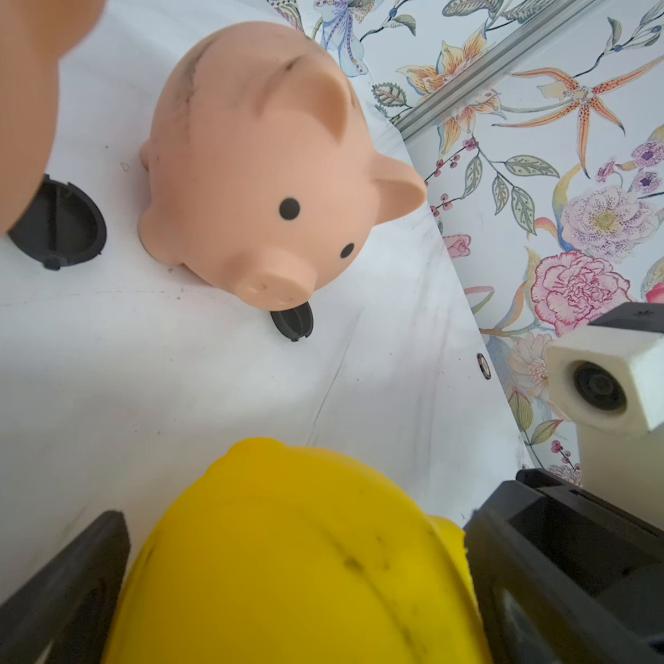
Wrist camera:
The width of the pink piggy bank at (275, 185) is 10.7 centimeters.
